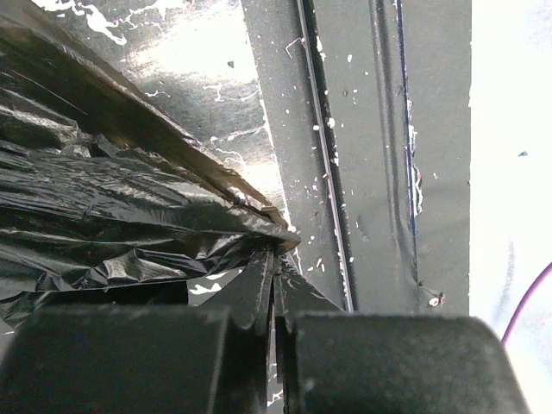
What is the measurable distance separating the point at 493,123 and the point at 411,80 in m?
0.093

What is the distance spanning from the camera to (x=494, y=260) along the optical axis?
0.332 m

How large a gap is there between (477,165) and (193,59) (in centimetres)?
24.1

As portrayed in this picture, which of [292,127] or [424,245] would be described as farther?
[424,245]

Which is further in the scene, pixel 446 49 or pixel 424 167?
pixel 424 167

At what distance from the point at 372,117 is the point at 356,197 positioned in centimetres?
6.0

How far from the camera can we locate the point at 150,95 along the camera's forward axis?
0.196 meters

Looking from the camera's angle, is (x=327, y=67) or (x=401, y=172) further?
(x=401, y=172)

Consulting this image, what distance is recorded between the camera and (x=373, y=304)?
0.993ft

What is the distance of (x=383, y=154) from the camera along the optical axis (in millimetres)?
255

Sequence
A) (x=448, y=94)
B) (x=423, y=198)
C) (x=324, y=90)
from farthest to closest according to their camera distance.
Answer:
1. (x=423, y=198)
2. (x=448, y=94)
3. (x=324, y=90)

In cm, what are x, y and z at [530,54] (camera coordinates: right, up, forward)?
(20.2, 12.4, 26.6)

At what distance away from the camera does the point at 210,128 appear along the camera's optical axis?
0.699 ft

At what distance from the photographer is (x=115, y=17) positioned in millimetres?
179

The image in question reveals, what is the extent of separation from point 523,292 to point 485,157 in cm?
18.5

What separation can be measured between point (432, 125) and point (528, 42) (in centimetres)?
10.2

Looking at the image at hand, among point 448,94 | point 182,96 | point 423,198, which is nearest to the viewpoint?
point 182,96

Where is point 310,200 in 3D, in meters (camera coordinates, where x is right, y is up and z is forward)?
(0.025, 0.007, 0.255)

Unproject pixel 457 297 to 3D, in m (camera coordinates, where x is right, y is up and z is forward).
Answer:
(0.178, -0.086, 0.330)

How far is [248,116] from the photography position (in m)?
0.218

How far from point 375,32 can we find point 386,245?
163 mm

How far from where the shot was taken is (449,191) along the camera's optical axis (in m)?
0.283

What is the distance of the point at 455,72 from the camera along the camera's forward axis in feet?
0.814
